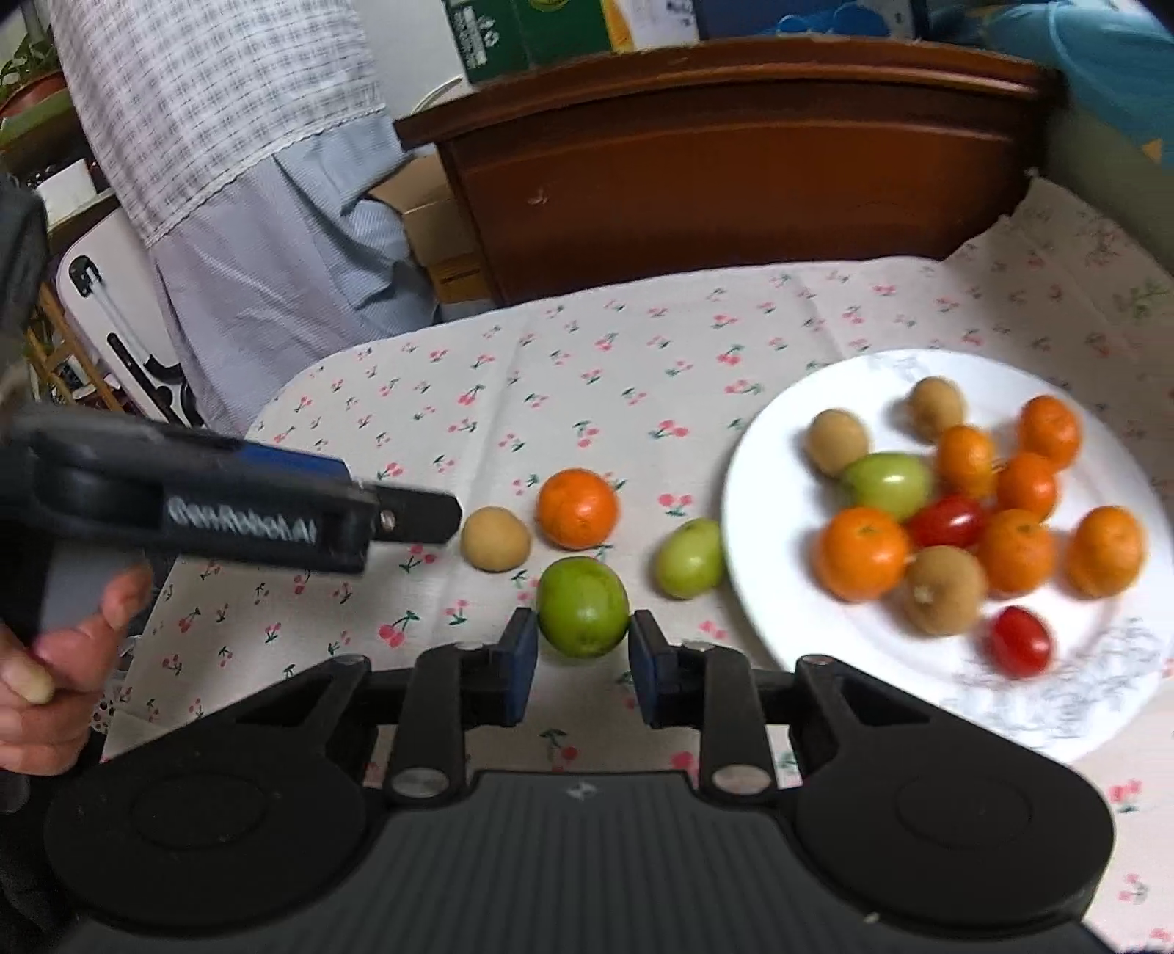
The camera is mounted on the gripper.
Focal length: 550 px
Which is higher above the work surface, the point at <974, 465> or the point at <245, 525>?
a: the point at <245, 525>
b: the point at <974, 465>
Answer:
a
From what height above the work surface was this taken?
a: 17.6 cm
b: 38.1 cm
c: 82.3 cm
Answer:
a
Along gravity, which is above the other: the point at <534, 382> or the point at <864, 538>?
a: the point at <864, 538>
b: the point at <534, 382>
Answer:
a
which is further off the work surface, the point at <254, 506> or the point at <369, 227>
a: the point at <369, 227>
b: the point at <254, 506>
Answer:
b
